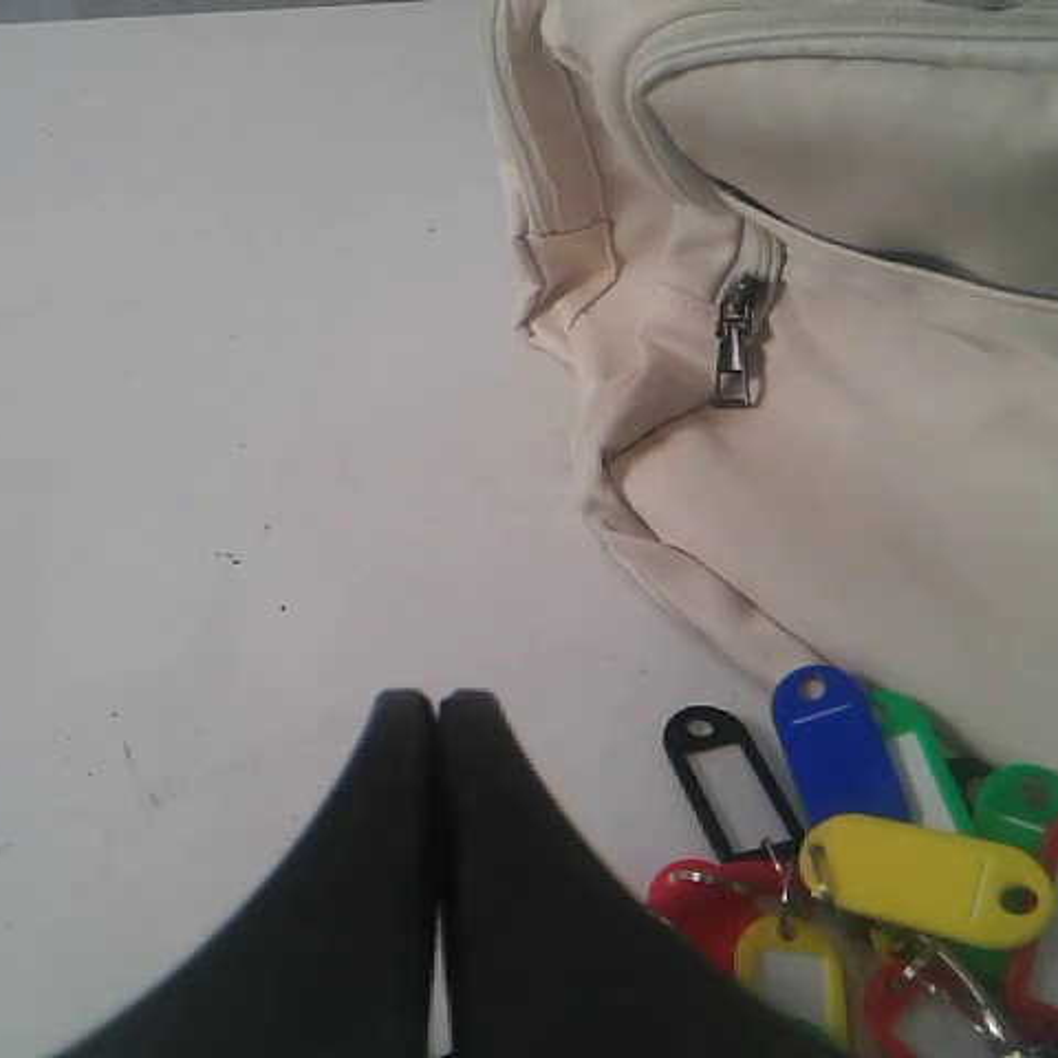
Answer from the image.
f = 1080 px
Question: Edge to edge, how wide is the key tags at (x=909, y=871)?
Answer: Somewhere near 2.1cm.

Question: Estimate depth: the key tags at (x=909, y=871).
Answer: Approximately 22.0cm.

